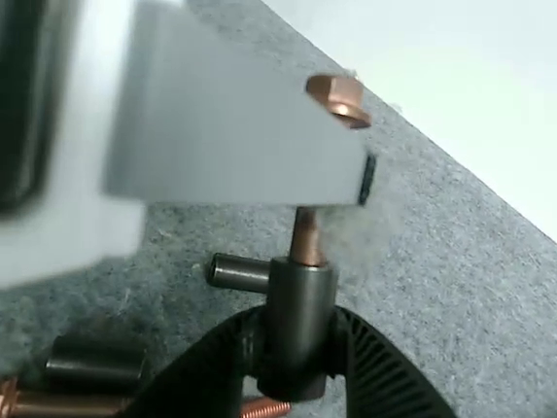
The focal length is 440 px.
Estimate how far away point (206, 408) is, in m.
0.082
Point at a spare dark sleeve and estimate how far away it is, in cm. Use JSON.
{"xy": [236, 272], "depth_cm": 21.9}
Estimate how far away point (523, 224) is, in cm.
41.7
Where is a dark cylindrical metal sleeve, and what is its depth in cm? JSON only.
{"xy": [299, 292], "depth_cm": 10.7}
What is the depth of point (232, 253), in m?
0.240
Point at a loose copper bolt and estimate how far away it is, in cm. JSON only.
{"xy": [49, 401], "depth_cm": 15.4}
